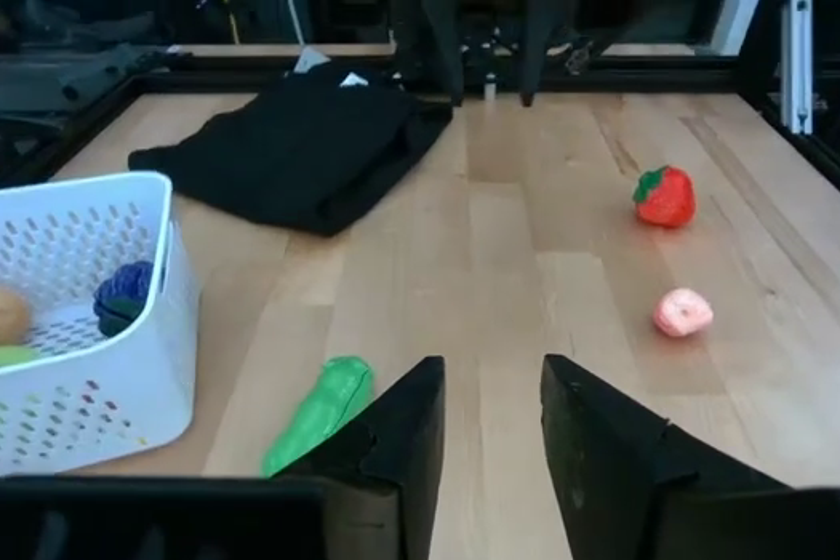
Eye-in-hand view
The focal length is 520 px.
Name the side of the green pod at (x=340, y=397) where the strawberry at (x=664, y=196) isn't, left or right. left
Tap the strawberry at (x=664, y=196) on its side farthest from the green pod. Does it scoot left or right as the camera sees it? left
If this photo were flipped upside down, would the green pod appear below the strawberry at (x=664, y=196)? no
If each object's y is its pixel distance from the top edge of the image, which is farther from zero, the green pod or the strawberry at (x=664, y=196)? the green pod
